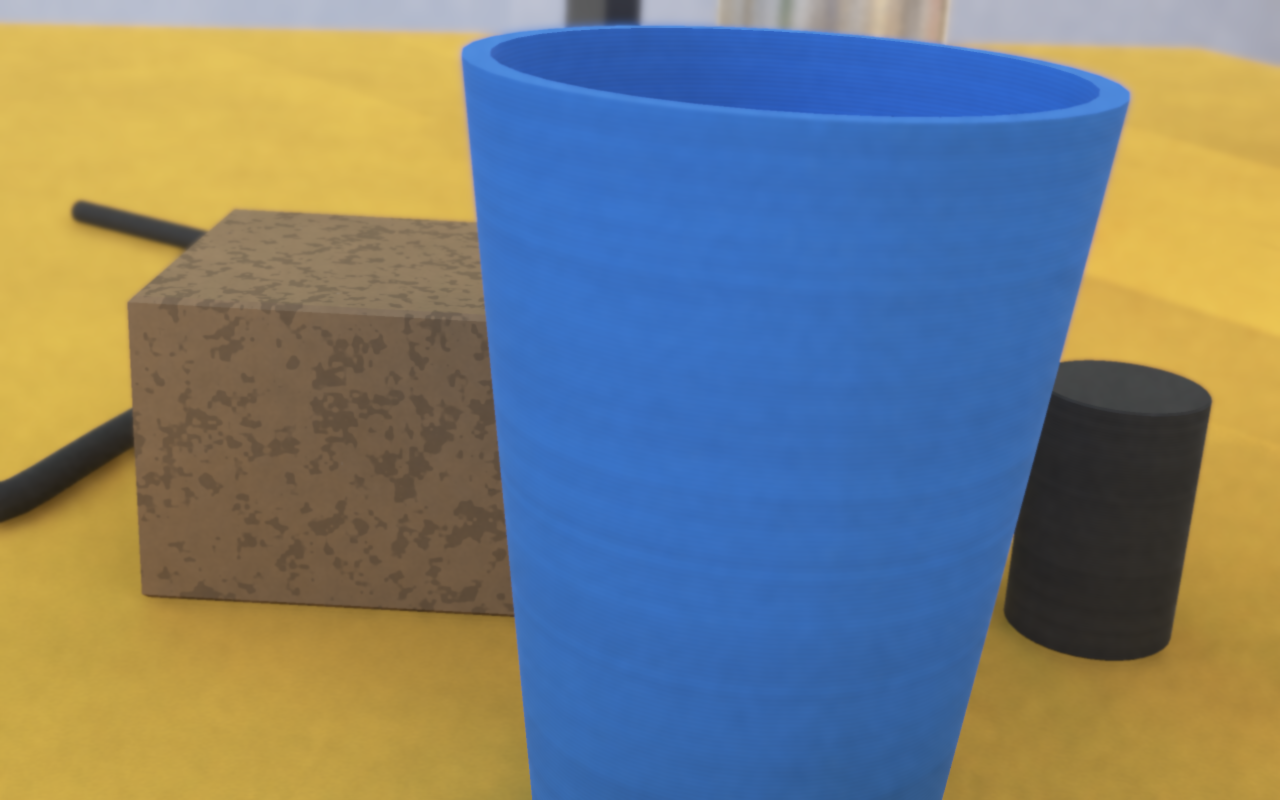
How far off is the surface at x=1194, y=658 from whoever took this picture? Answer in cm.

24.7

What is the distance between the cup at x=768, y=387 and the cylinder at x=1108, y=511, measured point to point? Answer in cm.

10.4

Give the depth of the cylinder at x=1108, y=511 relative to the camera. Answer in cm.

23.7

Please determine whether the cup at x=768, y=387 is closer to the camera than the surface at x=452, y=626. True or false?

True.

